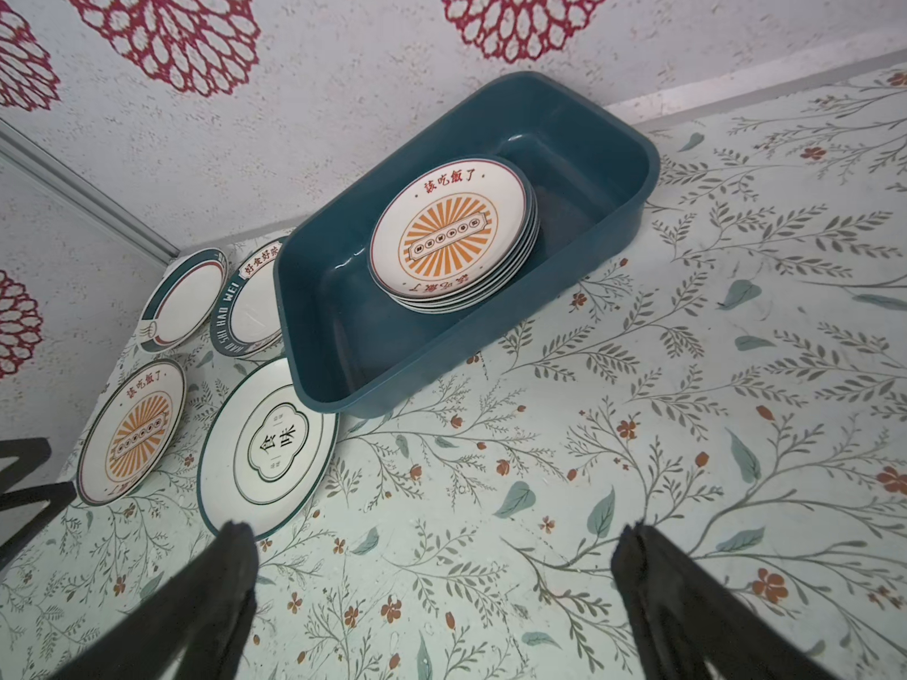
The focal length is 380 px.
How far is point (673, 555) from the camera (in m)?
0.080
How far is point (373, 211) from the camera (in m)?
0.462
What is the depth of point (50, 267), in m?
0.604
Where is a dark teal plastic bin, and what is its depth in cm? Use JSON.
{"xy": [367, 350], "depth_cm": 40.8}
